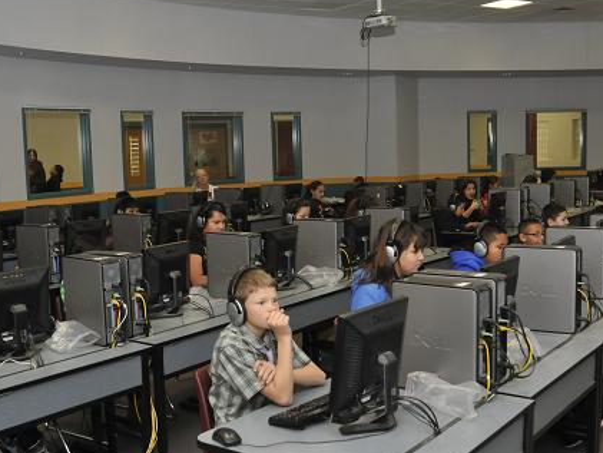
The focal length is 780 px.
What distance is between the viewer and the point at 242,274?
2.89 metres

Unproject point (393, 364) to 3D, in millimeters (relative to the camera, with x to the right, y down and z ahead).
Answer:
(299, 451, 2532)

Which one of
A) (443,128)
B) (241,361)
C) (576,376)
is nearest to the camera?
(241,361)

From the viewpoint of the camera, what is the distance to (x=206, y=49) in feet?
34.8

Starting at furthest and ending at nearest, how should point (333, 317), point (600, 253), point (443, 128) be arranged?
1. point (443, 128)
2. point (333, 317)
3. point (600, 253)

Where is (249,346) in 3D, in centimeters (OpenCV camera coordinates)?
(-19, 44, 283)

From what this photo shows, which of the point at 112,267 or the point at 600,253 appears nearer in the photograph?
the point at 112,267

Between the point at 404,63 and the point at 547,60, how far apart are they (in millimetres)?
2534

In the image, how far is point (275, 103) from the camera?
12.7 meters

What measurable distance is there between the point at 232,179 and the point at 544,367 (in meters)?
9.39

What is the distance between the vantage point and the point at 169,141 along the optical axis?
37.2 feet

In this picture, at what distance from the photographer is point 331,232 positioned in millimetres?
5460

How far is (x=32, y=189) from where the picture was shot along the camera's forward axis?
991 cm

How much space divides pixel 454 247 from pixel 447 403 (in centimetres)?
593

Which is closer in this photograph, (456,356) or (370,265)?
(456,356)

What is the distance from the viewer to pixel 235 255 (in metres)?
4.78

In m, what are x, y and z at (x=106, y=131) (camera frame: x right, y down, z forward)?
(-2.64, -1.29, 10.55)

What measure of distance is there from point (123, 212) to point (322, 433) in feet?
15.7

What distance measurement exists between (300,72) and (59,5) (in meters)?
4.43

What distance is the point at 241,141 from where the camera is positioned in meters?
12.3

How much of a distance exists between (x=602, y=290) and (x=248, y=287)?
8.07ft

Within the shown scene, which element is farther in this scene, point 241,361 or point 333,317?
point 333,317

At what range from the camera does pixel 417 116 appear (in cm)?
1400
